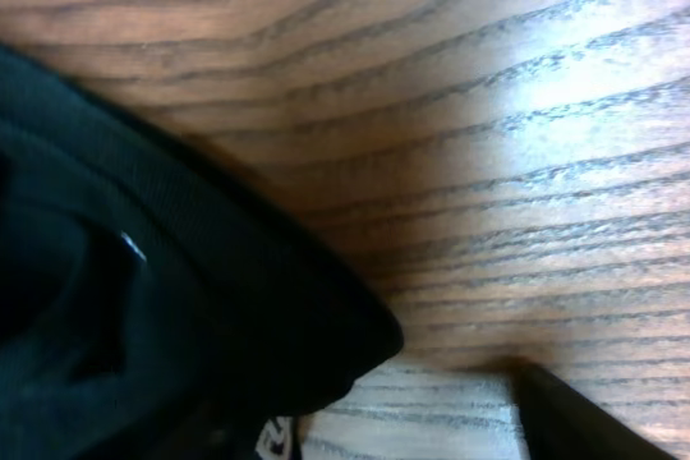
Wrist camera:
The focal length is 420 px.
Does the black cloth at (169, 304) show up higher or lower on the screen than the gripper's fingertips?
higher
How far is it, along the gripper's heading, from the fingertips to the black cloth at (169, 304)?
around 0.8 cm
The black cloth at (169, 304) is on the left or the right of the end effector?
left
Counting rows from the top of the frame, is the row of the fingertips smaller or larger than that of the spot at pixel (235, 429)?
smaller
